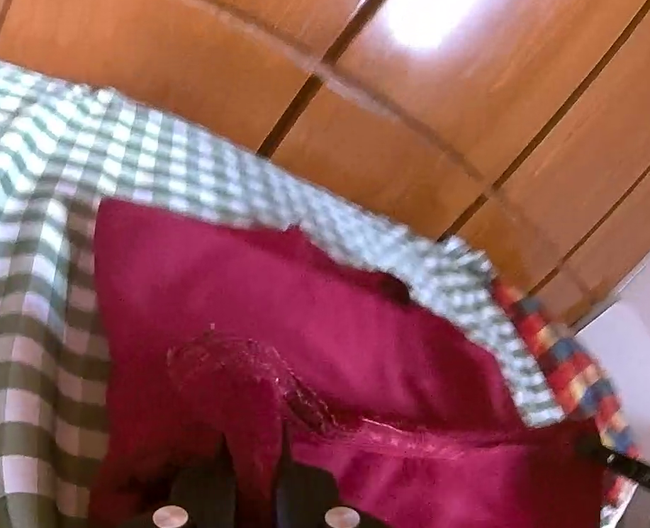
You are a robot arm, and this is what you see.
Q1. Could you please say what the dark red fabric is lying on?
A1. The dark red fabric is lying on a green-and-white checked cloth.

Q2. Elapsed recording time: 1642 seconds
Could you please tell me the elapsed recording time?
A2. 1642 seconds

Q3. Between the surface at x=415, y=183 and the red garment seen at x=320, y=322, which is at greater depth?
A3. the surface at x=415, y=183

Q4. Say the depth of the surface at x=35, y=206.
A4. roughly 22.0 centimeters

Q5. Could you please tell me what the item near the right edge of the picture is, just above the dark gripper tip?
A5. A multicoloured patterned cloth

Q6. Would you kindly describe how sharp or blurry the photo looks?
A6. The photo looks rather soft and slightly blurry.

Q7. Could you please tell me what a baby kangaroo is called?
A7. A baby kangaroo is called a joey.

